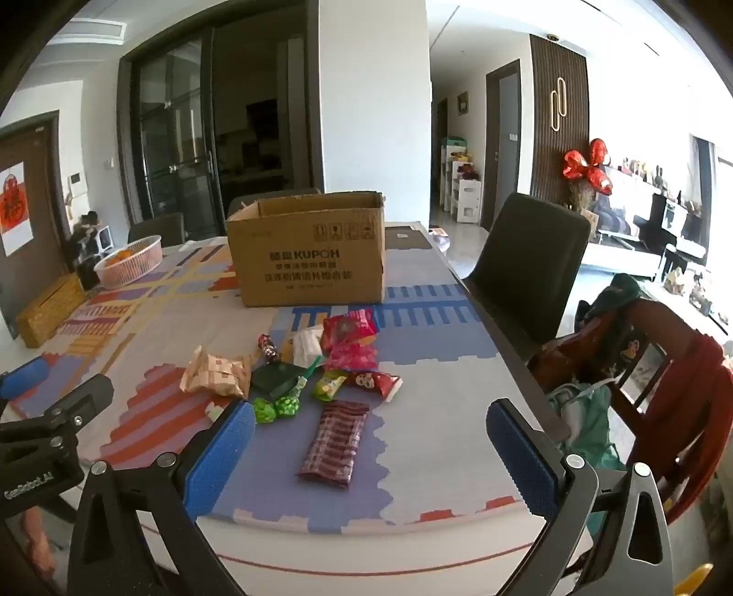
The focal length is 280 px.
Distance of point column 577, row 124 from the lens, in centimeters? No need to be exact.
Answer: 160 cm.
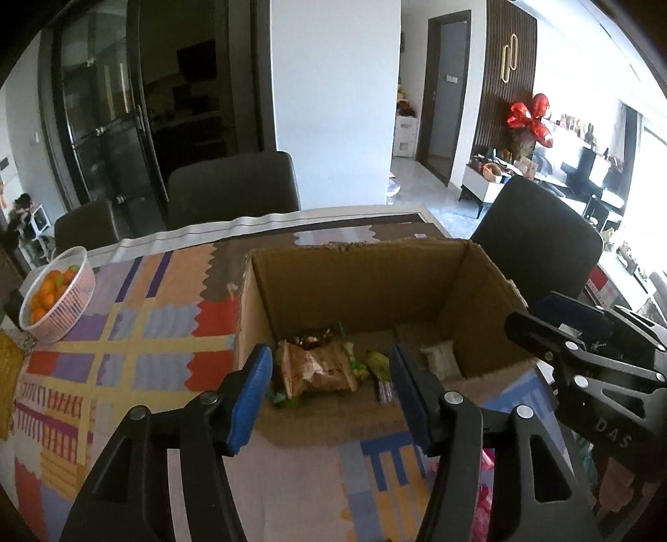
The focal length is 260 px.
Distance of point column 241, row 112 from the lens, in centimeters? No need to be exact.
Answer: 109 cm.
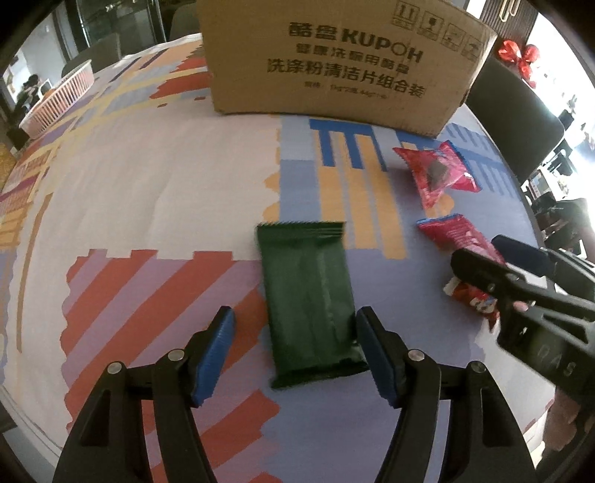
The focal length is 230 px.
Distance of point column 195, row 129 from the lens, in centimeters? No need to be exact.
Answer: 18 cm.
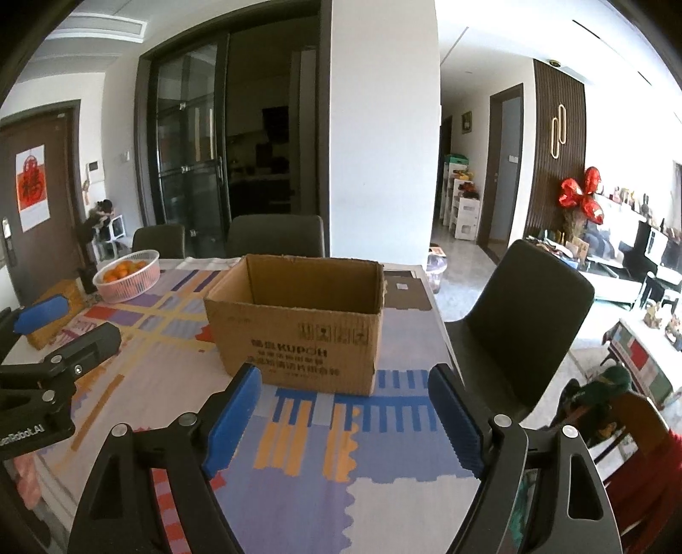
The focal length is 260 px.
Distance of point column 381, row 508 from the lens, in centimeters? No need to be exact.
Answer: 21 cm.
